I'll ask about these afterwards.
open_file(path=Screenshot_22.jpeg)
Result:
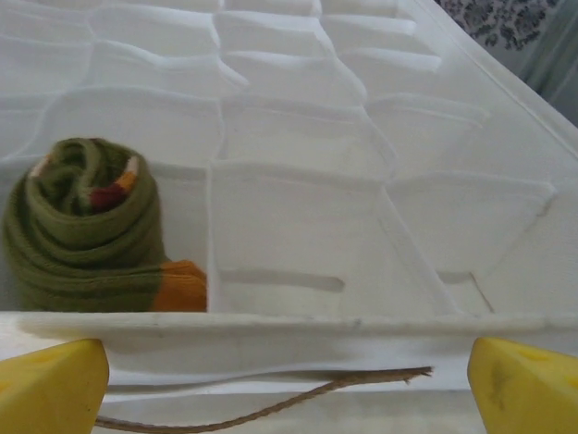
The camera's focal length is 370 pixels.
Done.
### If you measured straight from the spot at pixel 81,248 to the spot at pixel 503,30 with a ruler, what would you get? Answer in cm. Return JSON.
{"value_cm": 49.7}

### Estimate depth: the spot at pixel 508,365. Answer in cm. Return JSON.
{"value_cm": 8.1}

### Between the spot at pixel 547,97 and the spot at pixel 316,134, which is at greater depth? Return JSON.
{"value": "spot at pixel 547,97"}

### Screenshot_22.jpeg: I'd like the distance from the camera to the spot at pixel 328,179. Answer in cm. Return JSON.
{"value_cm": 15.1}

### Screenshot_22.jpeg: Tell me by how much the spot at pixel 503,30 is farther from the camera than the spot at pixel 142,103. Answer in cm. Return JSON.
{"value_cm": 23.6}

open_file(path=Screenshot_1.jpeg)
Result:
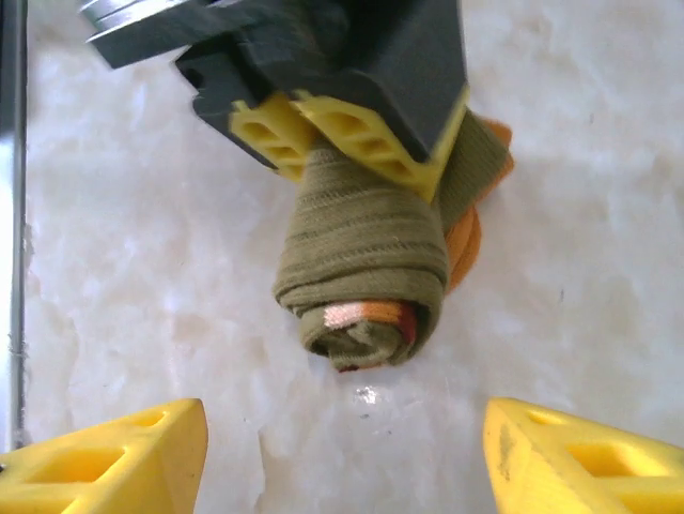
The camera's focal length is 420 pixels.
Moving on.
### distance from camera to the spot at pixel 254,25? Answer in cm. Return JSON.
{"value_cm": 8.2}

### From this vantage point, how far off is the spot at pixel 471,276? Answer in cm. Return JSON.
{"value_cm": 16.4}

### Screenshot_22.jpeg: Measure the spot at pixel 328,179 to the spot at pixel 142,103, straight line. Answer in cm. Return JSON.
{"value_cm": 10.7}

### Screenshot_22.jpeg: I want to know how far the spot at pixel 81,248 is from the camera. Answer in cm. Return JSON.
{"value_cm": 10.6}

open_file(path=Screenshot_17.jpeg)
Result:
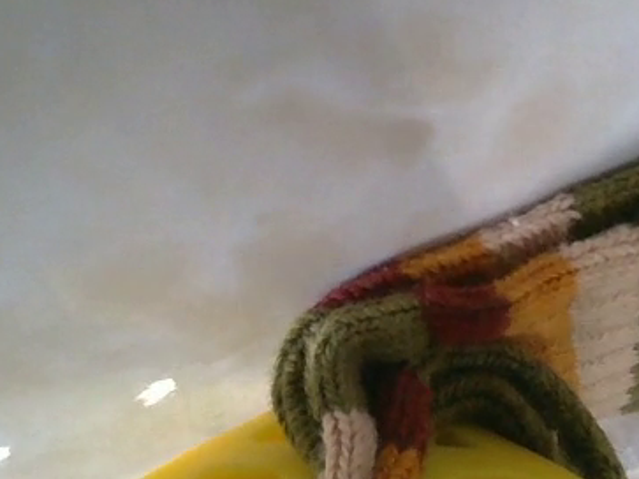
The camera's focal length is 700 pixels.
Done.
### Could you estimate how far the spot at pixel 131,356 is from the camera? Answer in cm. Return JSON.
{"value_cm": 7.4}

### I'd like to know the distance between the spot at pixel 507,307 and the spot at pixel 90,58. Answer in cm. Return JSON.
{"value_cm": 5.2}

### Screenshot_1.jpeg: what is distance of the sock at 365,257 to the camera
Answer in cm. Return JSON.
{"value_cm": 11.9}

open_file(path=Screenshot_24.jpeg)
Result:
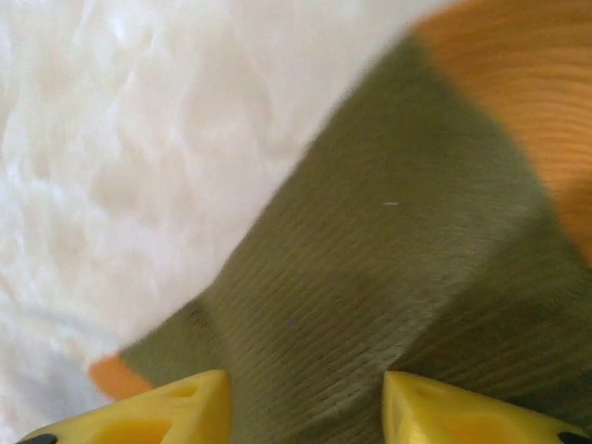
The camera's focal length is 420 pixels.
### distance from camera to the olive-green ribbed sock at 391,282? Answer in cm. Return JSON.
{"value_cm": 8.9}

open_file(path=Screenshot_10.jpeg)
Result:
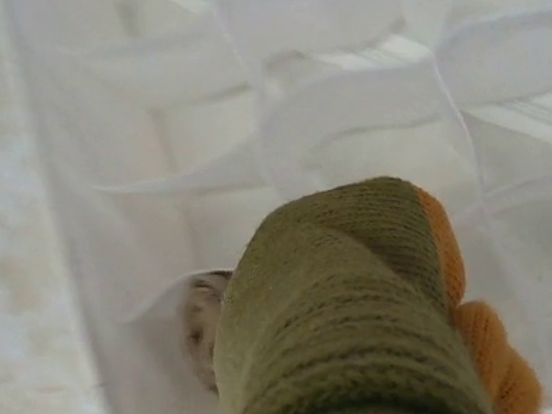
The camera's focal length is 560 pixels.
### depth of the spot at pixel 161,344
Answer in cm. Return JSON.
{"value_cm": 23.3}

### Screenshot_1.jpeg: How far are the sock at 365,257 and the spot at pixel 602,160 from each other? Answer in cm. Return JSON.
{"value_cm": 13.0}

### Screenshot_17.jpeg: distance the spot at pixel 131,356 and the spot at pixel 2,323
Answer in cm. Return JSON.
{"value_cm": 1.5}

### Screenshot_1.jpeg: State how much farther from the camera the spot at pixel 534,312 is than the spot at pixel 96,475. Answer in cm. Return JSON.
{"value_cm": 8.7}

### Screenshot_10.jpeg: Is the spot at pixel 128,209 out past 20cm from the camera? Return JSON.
{"value": true}

